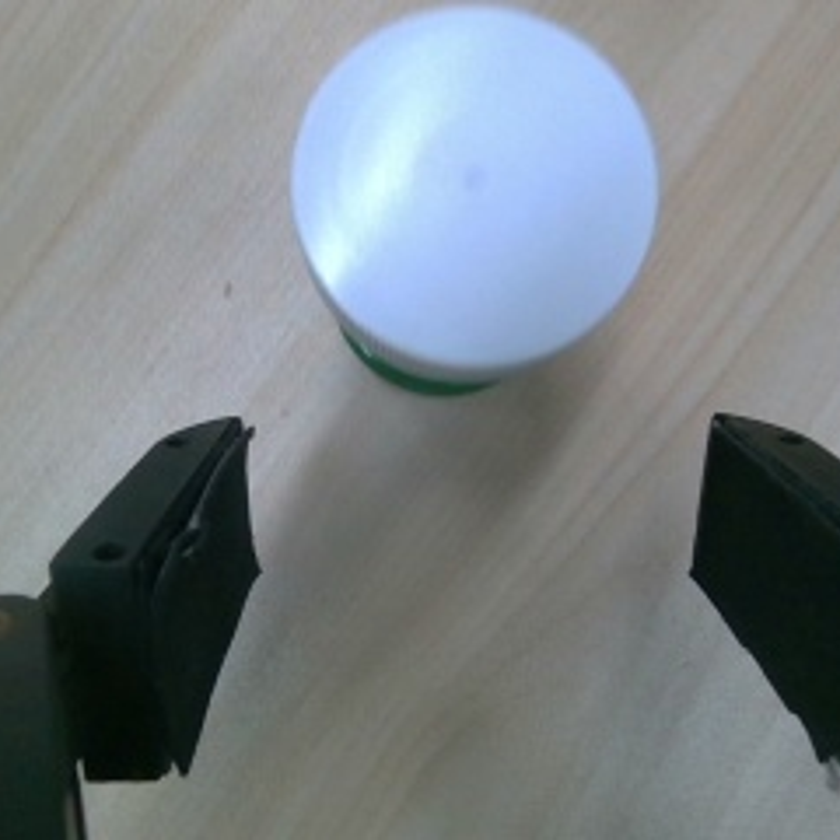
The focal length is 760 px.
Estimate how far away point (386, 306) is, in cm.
8.6
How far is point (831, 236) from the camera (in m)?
0.140
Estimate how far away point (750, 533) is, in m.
0.089
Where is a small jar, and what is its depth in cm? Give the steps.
Position in the image: (474, 194)
Edges: (305, 262), (643, 117)
Apparent size = sqrt((643 - 305)^2 + (262 - 117)^2) = 368 px
True size: about 4.3 cm
Distance = focal length * true size / apparent size = 760 * 4.3 / 368 = 8.9 cm
